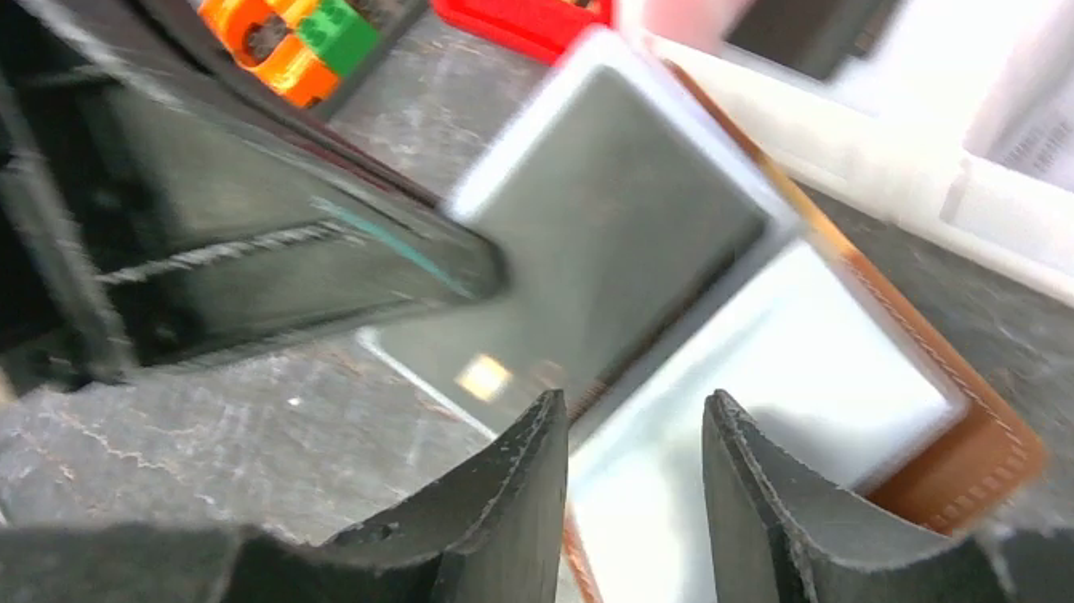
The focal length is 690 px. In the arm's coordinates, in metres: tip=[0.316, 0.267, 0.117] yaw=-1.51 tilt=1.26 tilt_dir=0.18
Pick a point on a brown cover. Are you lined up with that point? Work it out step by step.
Brown cover: at (986, 458)
Where the gripper would land if lowered vertically: (660, 419)
Error right in the picture ≈ 0.068 m
Error up in the picture ≈ -0.013 m
Picture right, in the arm's axes = (cos(yaw), sin(yaw)) = (cos(-1.51), sin(-1.51)) = (0.061, -0.998)
Picture up, in the arm's axes = (-sin(yaw), cos(yaw)) = (0.998, 0.061)
Move = error right · picture right + error up · picture up = 0.068 · (0.061, -0.998) + (-0.013) · (0.998, 0.061) = (-0.009, -0.069) m
Goal = tip + move = (0.316, 0.267) + (-0.009, -0.069) = (0.307, 0.198) m
Distance to move = √((-0.009)² + (-0.069)²) = 0.070 m
Lined up (within 0.02 m)? 0.070 ≥ 0.02, so no
